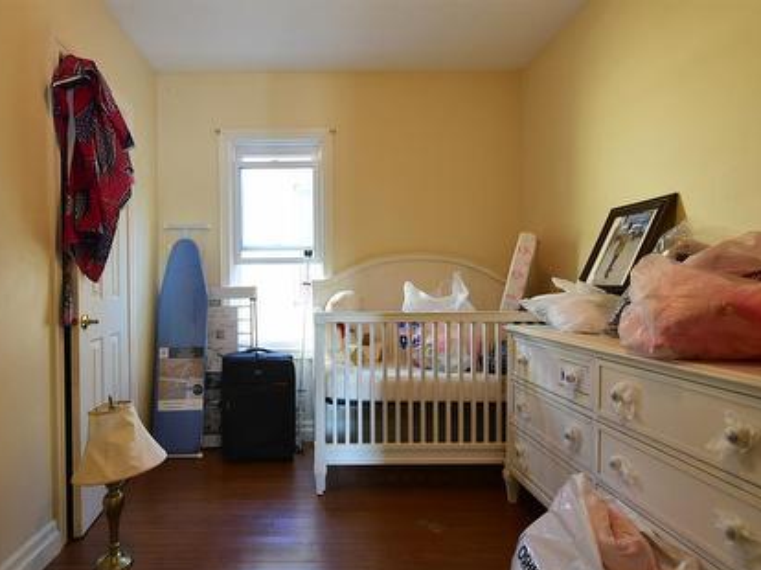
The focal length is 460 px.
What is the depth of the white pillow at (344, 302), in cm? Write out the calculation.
Edge pixels: (325, 304), (360, 303)
Actual span ≈ 22.2 cm
Span in the image = sqrt((360 - 325)^2 + (304 - 303)^2) = 35 px
Depth = focal length * actual span / span in the image = 460 * 22.2 / 35 = 291.8 cm
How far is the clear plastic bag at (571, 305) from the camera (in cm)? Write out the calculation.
Edge pixels: (524, 299), (604, 331)
Actual span ≈ 33.3 cm
Span in the image = sqrt((604 - 524)^2 + (331 - 299)^2) = 86 px
Depth = focal length * actual span / span in the image = 460 * 33.3 / 86 = 178.1 cm
